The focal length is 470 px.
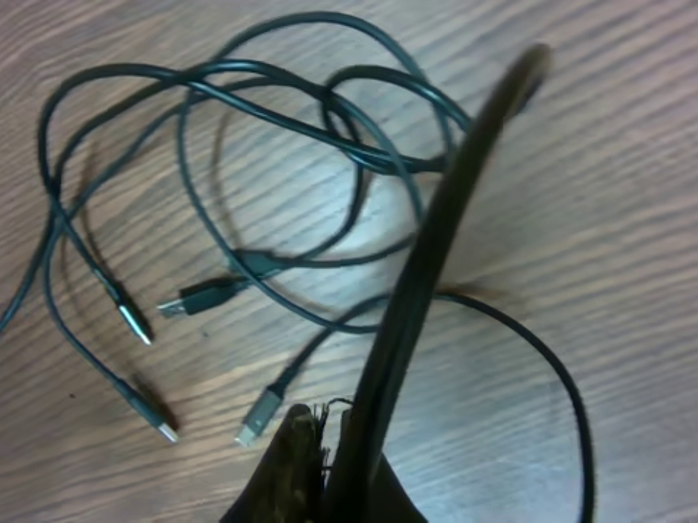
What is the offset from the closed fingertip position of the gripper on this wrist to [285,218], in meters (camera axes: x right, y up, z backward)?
(-0.032, 0.058, -0.167)

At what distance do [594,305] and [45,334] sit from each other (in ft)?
1.066

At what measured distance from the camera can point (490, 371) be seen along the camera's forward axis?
26.1cm

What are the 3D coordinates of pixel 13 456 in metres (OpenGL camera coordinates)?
(-0.227, -0.132, -0.311)

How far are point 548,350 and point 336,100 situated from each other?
0.175 meters

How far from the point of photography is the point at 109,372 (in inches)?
11.37

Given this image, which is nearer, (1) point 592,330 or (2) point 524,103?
(2) point 524,103

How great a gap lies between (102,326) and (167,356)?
46mm

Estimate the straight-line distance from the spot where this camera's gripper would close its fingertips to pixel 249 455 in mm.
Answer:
218

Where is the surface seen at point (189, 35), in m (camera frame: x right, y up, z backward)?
(-0.087, 0.124, -0.253)

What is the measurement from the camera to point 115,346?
28.8cm

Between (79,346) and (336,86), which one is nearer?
(336,86)

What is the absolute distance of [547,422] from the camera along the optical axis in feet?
0.857

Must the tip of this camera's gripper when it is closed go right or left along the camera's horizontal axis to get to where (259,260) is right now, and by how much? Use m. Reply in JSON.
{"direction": "left", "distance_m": 0.048}

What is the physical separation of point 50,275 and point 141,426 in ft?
0.363

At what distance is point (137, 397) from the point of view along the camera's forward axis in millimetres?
287

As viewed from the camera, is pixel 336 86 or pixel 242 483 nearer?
pixel 336 86

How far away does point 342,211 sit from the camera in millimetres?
258

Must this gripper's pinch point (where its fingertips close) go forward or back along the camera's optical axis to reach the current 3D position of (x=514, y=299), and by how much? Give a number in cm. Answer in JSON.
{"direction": "forward", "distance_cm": 15.9}

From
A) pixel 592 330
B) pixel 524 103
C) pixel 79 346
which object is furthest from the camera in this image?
pixel 79 346

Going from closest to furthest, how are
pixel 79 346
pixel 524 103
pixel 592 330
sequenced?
pixel 524 103 → pixel 592 330 → pixel 79 346

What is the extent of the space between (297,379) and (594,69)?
0.226 meters

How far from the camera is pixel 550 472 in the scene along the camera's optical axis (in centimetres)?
26.5

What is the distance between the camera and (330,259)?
26.3cm

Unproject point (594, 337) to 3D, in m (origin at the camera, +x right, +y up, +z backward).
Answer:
(0.129, -0.040, -0.251)

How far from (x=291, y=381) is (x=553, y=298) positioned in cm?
15.2

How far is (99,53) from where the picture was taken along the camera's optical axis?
26.1 centimetres
